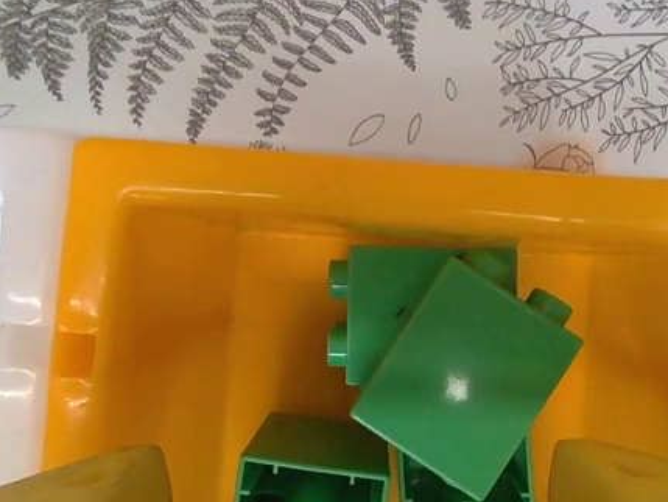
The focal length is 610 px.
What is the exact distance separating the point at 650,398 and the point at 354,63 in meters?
0.116

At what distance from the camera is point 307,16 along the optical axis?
0.578 ft

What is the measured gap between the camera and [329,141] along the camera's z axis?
175mm

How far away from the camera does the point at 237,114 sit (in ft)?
0.581

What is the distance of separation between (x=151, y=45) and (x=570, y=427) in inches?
6.36

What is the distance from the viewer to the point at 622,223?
0.094m

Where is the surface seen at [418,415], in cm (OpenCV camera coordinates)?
(1.7, 3.2, 12.0)

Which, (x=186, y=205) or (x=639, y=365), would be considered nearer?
(x=186, y=205)

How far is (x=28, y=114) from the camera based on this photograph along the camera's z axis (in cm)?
18.2

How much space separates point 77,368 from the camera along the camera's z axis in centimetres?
9.7

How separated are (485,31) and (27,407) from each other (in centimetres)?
14.7

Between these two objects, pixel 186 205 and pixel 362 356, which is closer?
pixel 186 205

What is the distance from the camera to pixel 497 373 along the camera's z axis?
0.391 feet

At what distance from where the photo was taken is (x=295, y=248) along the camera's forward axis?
17.1 cm

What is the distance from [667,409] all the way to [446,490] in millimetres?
55

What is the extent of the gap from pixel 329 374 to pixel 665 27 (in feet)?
0.448

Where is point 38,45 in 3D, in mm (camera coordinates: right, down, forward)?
(-89, -62, 183)

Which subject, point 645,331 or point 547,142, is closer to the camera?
point 645,331

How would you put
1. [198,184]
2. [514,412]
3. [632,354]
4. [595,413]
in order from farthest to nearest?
1. [595,413]
2. [632,354]
3. [514,412]
4. [198,184]

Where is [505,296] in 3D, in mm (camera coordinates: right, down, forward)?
(34, 9, 121)

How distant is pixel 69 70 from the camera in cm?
18.2

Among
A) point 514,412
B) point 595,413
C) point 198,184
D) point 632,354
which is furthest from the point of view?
point 595,413

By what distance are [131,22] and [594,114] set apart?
5.41 inches
